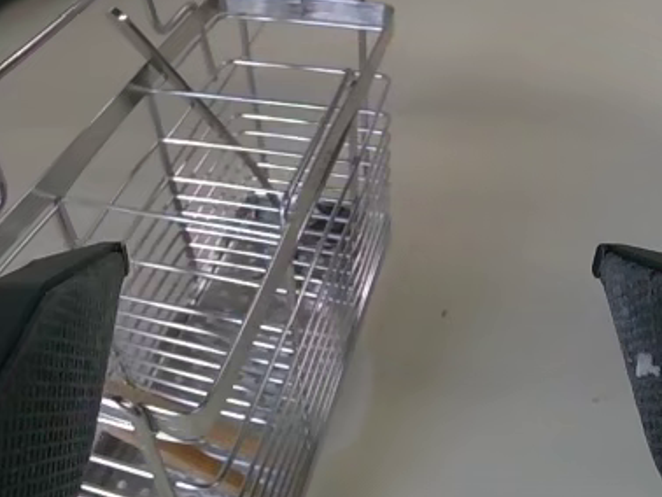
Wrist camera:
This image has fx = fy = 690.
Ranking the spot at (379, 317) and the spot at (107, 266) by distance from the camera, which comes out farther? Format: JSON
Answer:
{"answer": "spot at (379, 317)"}
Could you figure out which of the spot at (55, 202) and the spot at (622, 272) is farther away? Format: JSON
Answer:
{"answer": "spot at (55, 202)"}
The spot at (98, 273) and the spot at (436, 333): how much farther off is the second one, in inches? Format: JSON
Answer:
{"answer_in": 9.8}
